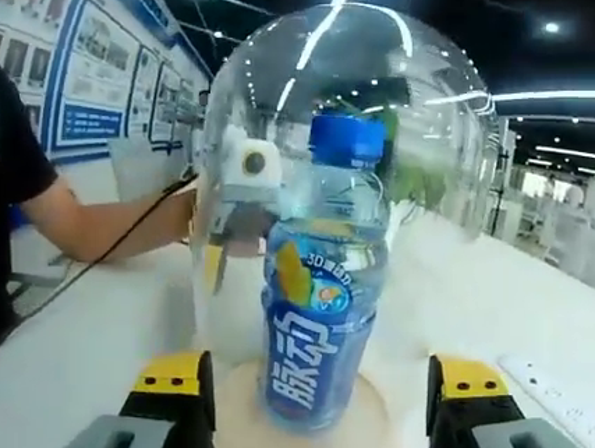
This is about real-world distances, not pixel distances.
The Euclidean distance from the spot at (134, 346) to the spot at (98, 240) measures 216 millimetres.
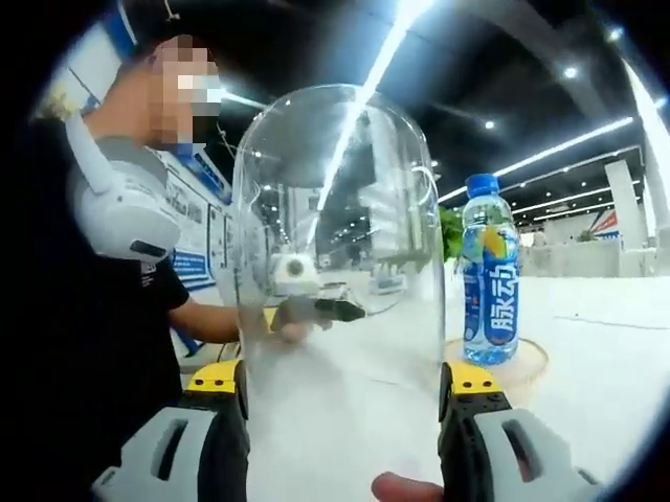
The Euclidean distance from the blue Mizone bottle at (490, 272) to the spot at (437, 419) measures 145 millimetres.
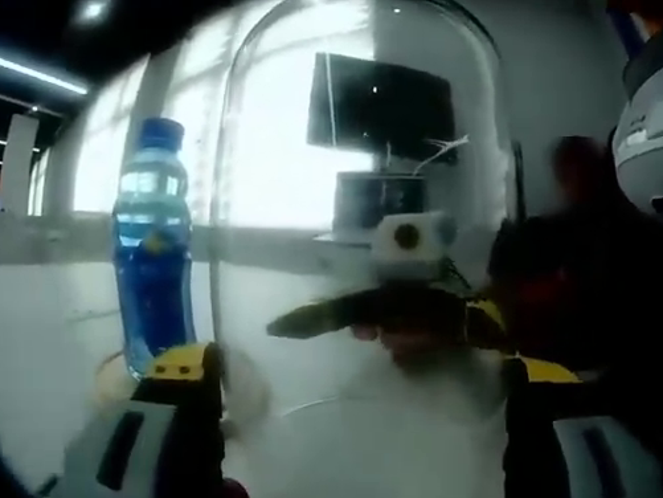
The Euclidean distance from the spot at (151, 111) to the spot at (154, 258) measures 2383 millimetres.
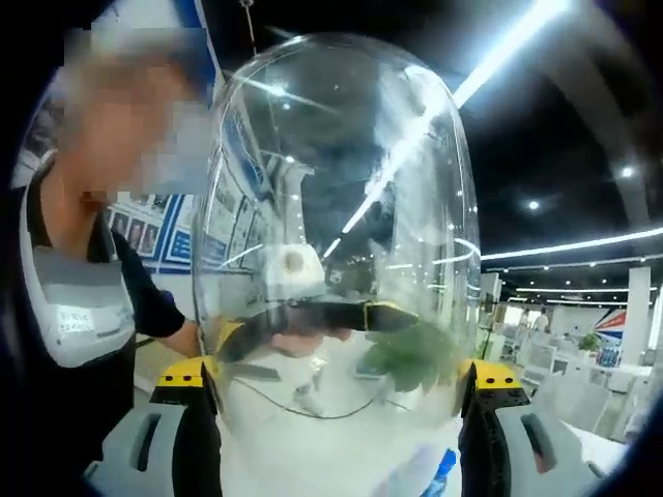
The Euclidean distance from the spot at (499, 349) to the spot at (470, 89) measures 4406 millimetres.
